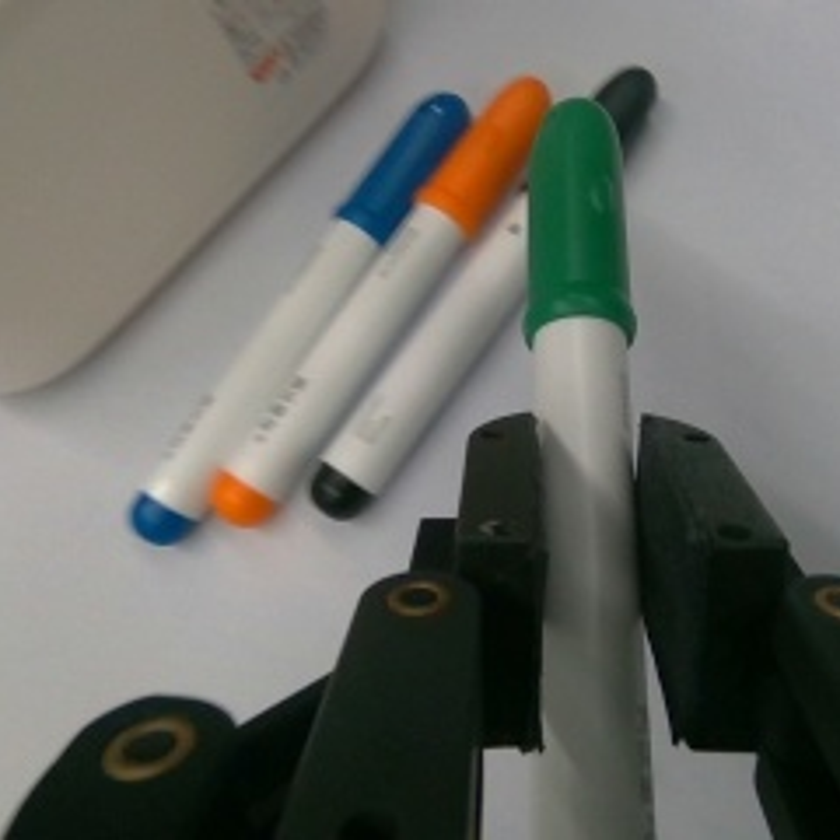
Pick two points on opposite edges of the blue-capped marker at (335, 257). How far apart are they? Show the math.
Physical size: about 13.4 cm
Opposite edges: (147, 540), (445, 95)
Apparent size = sqrt((445 - 147)^2 + (540 - 95)^2) = 536 px
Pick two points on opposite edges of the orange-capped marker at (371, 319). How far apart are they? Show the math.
Physical size: about 13.4 cm
Opposite edges: (230, 518), (541, 82)
Apparent size = sqrt((541 - 230)^2 + (518 - 82)^2) = 536 px
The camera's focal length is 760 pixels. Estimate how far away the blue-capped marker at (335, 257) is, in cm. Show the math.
Depth = focal length * physical size / apparent size = 760 * 13.4 / 536 = 19.0 cm
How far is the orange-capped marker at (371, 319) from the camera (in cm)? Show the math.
Depth = focal length * physical size / apparent size = 760 * 13.4 / 536 = 19.0 cm
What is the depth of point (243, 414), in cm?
17.9
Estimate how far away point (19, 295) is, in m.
0.171
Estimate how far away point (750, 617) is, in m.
0.072
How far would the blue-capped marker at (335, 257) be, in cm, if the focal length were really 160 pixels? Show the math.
Depth = focal length * physical size / apparent size = 160 * 13.4 / 536 = 4.0 cm
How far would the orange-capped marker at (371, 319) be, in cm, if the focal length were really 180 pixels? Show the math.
Depth = focal length * physical size / apparent size = 180 * 13.4 / 536 = 4.5 cm
